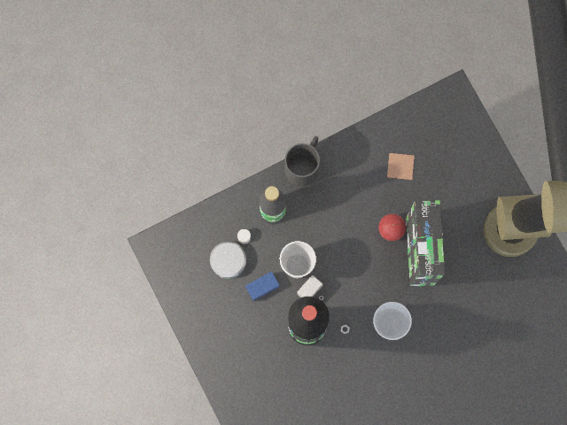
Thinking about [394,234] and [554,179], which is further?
[394,234]

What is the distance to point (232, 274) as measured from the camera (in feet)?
9.554

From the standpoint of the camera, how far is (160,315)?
3574 mm

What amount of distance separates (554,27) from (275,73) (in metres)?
1.438

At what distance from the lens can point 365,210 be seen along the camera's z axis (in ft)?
9.757

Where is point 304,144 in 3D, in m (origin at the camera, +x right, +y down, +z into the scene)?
(0.048, -0.157, 2.898)

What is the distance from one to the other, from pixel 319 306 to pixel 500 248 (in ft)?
1.680

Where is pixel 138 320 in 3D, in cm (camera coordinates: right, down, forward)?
(-41.2, 30.6, 357.2)

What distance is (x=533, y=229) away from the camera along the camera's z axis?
2619mm

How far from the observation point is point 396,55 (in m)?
3.713

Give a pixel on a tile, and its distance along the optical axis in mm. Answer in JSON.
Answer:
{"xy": [400, 166], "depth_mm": 2991}

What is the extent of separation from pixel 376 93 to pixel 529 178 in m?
0.508

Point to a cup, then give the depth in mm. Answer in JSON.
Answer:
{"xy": [392, 320], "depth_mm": 2922}

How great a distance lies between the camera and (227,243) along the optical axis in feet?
9.596

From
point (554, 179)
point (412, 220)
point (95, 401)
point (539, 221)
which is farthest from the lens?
point (95, 401)

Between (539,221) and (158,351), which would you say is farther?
(158,351)

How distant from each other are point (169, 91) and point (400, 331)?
117.8 centimetres

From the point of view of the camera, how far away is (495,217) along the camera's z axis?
2.934 meters

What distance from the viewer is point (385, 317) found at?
9.591 ft
